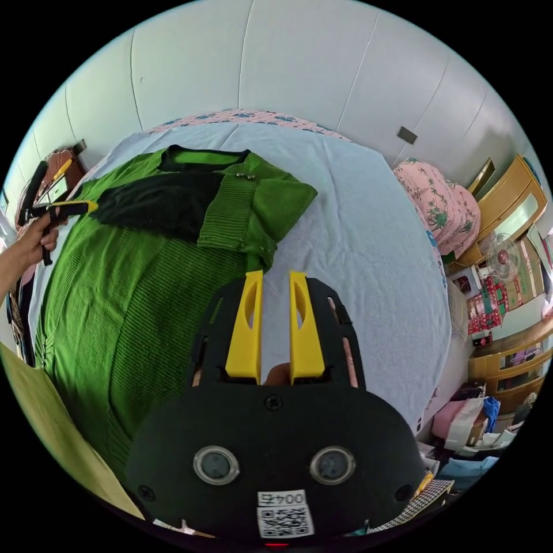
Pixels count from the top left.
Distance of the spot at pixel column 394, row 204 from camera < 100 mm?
no
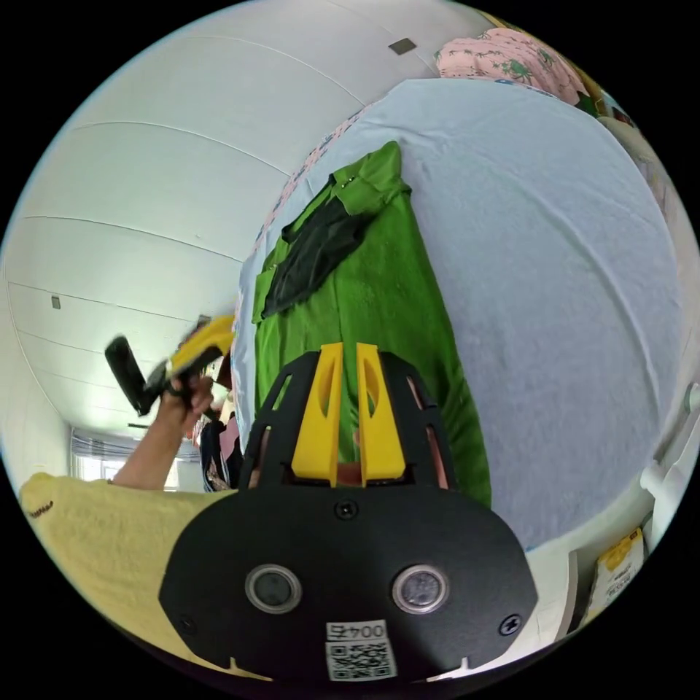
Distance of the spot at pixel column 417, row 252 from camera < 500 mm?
yes
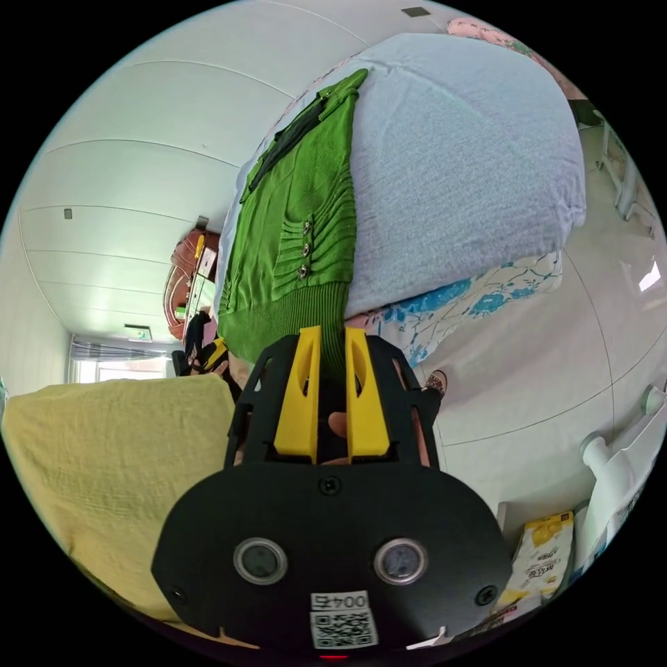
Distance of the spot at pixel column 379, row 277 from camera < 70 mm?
no
